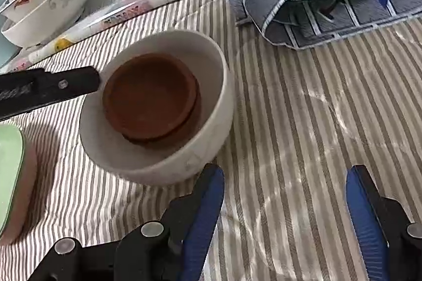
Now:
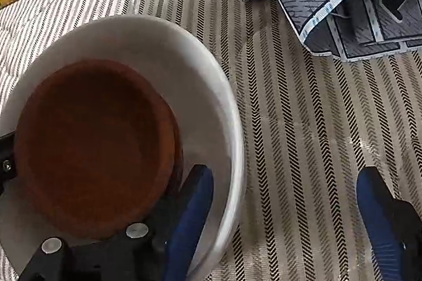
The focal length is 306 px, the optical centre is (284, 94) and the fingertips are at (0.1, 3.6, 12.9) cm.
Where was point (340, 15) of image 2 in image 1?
[293, 24]
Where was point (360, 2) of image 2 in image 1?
[303, 13]
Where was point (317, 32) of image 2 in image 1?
[277, 33]
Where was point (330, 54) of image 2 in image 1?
[285, 44]
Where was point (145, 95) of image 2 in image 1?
[181, 70]
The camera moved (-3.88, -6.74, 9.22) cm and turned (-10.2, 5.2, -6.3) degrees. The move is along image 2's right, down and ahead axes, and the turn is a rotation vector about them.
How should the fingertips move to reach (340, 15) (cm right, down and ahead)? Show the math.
Same point in image 1: (293, 24)
Lens distortion: small
With the camera's turn undone = (293, 24) rotated by (10.2, -5.2, 6.3) degrees = (276, -36)
Parallax in x = 276 − 340 = -64 px
Pixels from centre = 276 − 284 = -8 px
Depth = (focal length × move right − pixels from centre × move ahead) ÷ parallax = (306 × (-3.88) − (-8) × 9.22) ÷ (-64) = (-1187.28 − (-73.76)) ÷ (-64) = -1113.52 ÷ (-64) = 17.4 cm
Right of the camera ≈ 3.3 cm
Down from the camera ≈ -4.7 cm
Offset = (right, down, depth) − fingertips = (3.3, -4.7, 17.4) − (0.1, 3.6, 12.9) = (3.2, -8.3, 4.5) cm
If I closed now, would that point be between the fingertips? no
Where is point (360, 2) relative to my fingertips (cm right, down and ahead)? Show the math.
Same point in image 1: (303, 13)
Lens distortion: small
With the camera's turn undone = (303, 13) rotated by (10.2, -5.2, 6.3) degrees = (288, -47)
Parallax in x = 288 − 360 = -72 px
Pixels from centre = 288 − 284 = 4 px
Depth = (focal length × move right − pixels from centre × move ahead) ÷ parallax = (306 × (-3.88) − 4 × 9.22) ÷ (-72) = (-1187.28 − 36.88) ÷ (-72) = -1224.16 ÷ (-72) = 17.0 cm
Right of the camera ≈ 4.5 cm
Down from the camera ≈ -5.4 cm
Offset = (right, down, depth) − fingertips = (4.5, -5.4, 17.0) − (0.1, 3.6, 12.9) = (4.4, -9.0, 4.1) cm
If I closed now, would that point be between the fingertips? no
